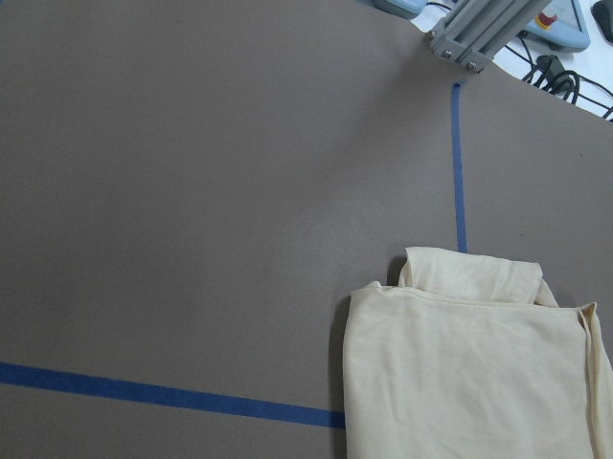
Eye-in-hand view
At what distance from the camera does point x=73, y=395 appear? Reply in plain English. The camera depth at point x=73, y=395 is 23.7 cm.
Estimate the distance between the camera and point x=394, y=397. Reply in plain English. The estimated depth of point x=394, y=397 from the camera is 31.0 cm.
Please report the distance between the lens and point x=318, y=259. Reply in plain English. In camera coordinates, point x=318, y=259 has a depth of 32.8 cm.
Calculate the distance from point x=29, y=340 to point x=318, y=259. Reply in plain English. The vector from point x=29, y=340 to point x=318, y=259 has a length of 18.5 cm.
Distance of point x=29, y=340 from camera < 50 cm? Yes
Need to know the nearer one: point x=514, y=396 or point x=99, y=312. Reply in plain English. Between point x=99, y=312 and point x=514, y=396, the nearer to the camera turns out to be point x=99, y=312.
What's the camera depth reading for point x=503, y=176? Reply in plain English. From the lens, point x=503, y=176 is about 44.6 cm away.
